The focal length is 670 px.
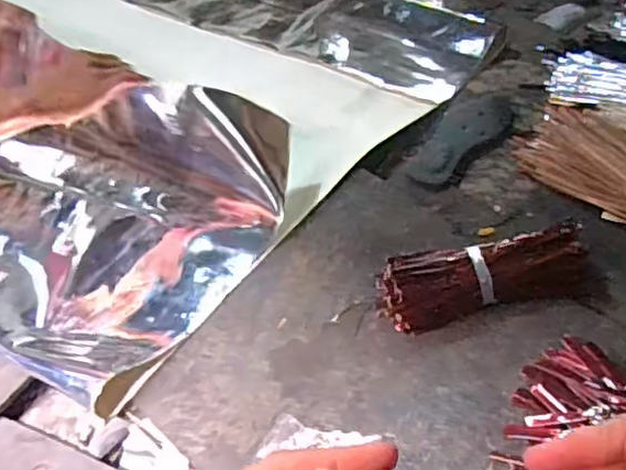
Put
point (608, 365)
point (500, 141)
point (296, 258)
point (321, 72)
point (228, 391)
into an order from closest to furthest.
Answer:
point (608, 365) < point (228, 391) < point (296, 258) < point (500, 141) < point (321, 72)

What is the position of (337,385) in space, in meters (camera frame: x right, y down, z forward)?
(0.029, 0.173, 0.765)

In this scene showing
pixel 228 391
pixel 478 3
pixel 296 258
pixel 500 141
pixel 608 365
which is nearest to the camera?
pixel 608 365

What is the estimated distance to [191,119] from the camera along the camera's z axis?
925 millimetres

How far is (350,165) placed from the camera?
3.254 feet

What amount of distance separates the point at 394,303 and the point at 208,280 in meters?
0.256

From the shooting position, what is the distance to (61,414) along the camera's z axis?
2.798 ft

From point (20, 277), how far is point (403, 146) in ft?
1.853

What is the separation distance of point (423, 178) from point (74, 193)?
1.781ft

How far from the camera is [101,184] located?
113.8cm

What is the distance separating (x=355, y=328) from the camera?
81.7 cm

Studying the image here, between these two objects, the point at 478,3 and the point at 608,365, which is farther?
the point at 478,3

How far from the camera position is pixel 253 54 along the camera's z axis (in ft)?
4.062

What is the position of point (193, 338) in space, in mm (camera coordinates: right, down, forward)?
(-143, 128, 851)

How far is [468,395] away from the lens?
71.7 centimetres

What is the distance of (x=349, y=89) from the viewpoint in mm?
1168

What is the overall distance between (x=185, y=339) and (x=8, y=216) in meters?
0.418

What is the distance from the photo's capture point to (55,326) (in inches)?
35.64

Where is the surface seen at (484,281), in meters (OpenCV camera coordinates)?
(0.203, 0.054, 0.766)

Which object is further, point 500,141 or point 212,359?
point 500,141

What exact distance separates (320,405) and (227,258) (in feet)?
0.842

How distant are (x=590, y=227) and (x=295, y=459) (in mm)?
703

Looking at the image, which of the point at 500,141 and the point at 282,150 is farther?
the point at 500,141
